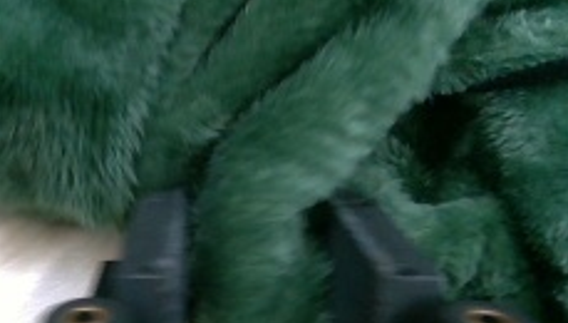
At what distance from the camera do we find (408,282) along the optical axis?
75 millimetres

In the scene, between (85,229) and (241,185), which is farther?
(85,229)

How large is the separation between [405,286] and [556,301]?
2.8 centimetres

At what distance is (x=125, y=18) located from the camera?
0.296ft

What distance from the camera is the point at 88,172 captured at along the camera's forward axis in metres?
0.092

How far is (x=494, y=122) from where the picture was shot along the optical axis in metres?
0.103

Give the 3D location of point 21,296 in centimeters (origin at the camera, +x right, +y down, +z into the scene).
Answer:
(-5.9, 3.0, 11.2)

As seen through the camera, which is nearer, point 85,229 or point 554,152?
point 554,152

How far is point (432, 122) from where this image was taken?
0.114m

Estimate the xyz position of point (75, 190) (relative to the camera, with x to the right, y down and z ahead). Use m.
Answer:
(-0.037, 0.005, 0.092)

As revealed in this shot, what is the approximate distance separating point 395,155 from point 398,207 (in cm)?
1.4

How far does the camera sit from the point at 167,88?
0.093m

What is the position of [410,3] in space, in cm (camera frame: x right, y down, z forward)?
(1.9, -2.4, 9.0)

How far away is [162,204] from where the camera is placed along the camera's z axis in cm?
9.1

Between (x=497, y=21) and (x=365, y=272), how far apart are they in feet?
0.168

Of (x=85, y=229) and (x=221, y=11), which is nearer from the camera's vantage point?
(x=221, y=11)

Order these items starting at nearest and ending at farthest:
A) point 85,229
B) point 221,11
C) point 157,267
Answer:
1. point 157,267
2. point 221,11
3. point 85,229

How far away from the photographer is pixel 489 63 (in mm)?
101

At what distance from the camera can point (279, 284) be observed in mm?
88

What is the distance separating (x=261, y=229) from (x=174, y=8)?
0.135 ft

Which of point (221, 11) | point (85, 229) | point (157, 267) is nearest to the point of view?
point (157, 267)

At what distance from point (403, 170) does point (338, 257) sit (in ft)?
0.091
